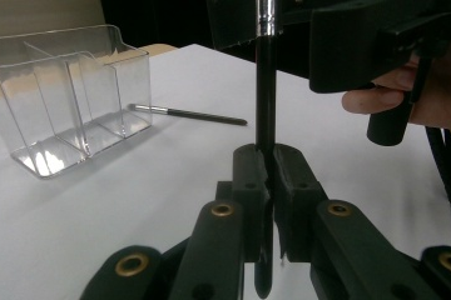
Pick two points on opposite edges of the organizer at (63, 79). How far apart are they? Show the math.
True size ≈ 12.2 cm
Edge pixels: (57, 32), (72, 166)
Size in pixels = √((72 − 57)² + (166 − 32)²) = 135 px
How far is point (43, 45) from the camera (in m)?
0.236
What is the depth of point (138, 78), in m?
0.269
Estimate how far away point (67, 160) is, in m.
0.241
